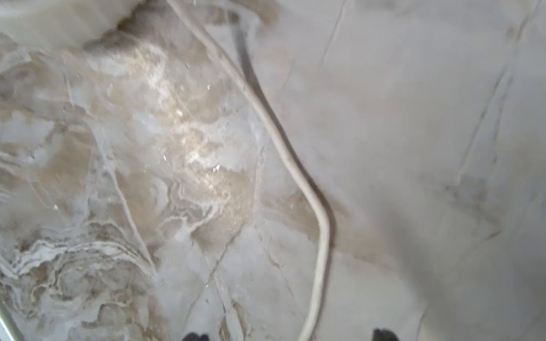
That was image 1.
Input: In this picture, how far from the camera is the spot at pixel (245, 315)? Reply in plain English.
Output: From the lens, the spot at pixel (245, 315) is about 0.190 meters away.
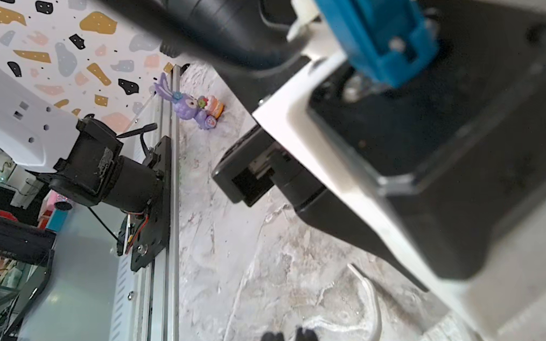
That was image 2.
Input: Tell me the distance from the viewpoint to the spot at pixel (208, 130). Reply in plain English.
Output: The camera sees the spot at pixel (208, 130) at a depth of 0.500 meters.
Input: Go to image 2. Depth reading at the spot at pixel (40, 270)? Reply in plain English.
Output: From the lens, the spot at pixel (40, 270) is about 0.781 meters away.
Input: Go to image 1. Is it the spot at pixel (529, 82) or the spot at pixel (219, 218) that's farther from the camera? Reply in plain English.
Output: Between the spot at pixel (529, 82) and the spot at pixel (219, 218), the more distant from the lens is the spot at pixel (219, 218).
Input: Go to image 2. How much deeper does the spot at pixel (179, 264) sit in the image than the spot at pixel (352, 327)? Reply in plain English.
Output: Seen from the camera, the spot at pixel (179, 264) lies further off than the spot at pixel (352, 327) by about 0.185 meters.
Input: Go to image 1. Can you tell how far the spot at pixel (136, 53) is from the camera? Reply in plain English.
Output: The camera depth at the spot at pixel (136, 53) is 0.177 meters.
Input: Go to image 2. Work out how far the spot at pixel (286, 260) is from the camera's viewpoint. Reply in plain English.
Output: The camera sees the spot at pixel (286, 260) at a depth of 0.292 meters.
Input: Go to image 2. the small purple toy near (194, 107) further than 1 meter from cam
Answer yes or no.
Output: no
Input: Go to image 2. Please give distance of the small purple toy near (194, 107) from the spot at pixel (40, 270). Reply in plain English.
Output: The small purple toy near (194, 107) and the spot at pixel (40, 270) are 0.551 meters apart.
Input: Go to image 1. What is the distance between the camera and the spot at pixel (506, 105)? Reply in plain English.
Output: The distance from the camera to the spot at pixel (506, 105) is 0.143 meters.
